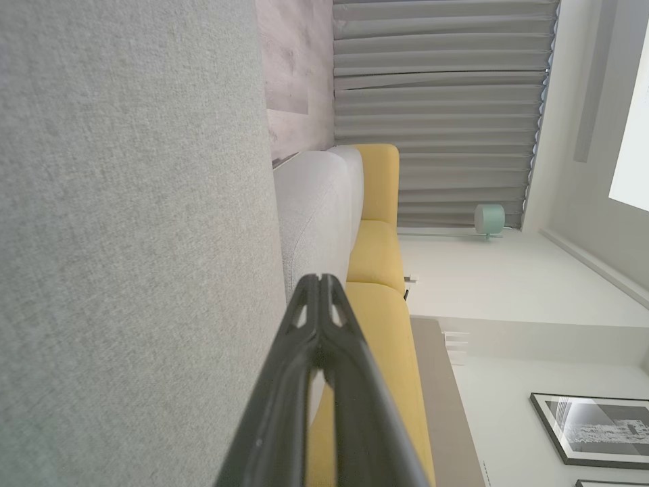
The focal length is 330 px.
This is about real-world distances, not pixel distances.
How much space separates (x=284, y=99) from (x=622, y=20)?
2.827 meters

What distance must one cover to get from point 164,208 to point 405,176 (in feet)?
11.890

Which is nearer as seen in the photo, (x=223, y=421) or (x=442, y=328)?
(x=223, y=421)

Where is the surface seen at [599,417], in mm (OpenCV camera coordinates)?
(1314, 831, 1512)

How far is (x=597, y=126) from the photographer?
281.3 centimetres

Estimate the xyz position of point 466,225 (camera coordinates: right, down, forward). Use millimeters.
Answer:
(1562, -196, 3667)

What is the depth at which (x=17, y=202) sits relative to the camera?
0.321ft

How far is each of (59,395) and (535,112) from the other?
13.103 ft

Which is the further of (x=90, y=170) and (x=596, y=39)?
(x=596, y=39)

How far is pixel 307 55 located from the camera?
216.2 cm

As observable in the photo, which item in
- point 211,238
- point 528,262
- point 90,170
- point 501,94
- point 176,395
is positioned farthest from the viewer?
point 501,94

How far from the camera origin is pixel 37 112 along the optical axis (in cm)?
10.3

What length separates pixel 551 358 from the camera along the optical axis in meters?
1.979

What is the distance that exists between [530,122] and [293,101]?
2619mm

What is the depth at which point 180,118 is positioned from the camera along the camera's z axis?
0.593 ft

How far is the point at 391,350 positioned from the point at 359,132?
2.766 meters

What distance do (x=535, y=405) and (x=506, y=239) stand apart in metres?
2.070

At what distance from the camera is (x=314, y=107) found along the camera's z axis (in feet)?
7.988

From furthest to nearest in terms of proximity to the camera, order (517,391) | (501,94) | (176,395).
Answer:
(501,94)
(517,391)
(176,395)

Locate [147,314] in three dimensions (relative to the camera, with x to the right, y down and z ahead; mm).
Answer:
(-84, 34, 153)

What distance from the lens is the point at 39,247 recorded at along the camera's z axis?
10.4 cm

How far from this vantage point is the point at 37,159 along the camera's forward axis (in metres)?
0.104
